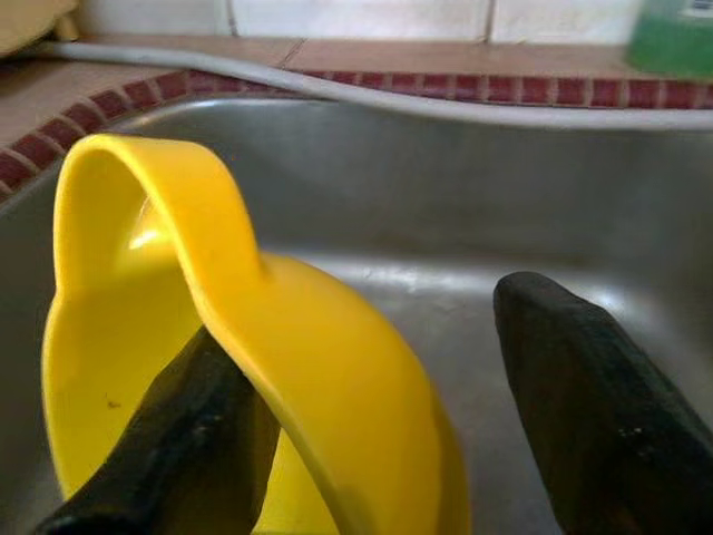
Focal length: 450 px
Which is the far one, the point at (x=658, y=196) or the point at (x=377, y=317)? point at (x=658, y=196)
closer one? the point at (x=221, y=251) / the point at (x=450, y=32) point at (x=221, y=251)
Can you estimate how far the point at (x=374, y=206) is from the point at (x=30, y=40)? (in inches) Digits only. 9.6
